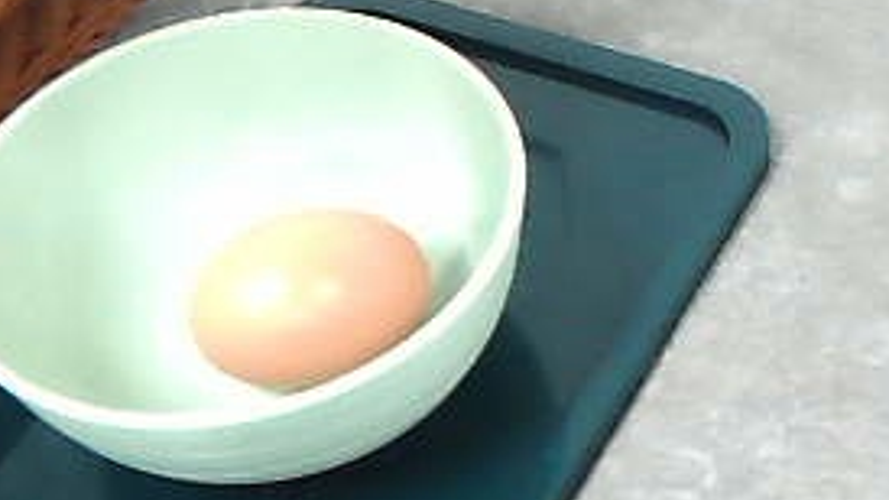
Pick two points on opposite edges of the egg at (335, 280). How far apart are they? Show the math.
Actual size ~ 5.8 cm
Endpoints: (199, 349), (414, 241)
Apparent size = sqrt((414 - 199)**2 + (349 - 241)**2) = 241 px
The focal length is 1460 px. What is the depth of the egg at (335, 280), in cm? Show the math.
Distance from the camera = focal length * actual size / apparent size = 1460 * 5.8 / 241 = 35.1 cm
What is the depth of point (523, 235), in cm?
41.1
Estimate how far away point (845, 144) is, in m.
0.428
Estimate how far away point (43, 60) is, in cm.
44.2
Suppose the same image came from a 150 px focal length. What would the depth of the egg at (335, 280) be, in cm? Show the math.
Distance from the camera = focal length * actual size / apparent size = 150 * 5.8 / 241 = 3.6 cm
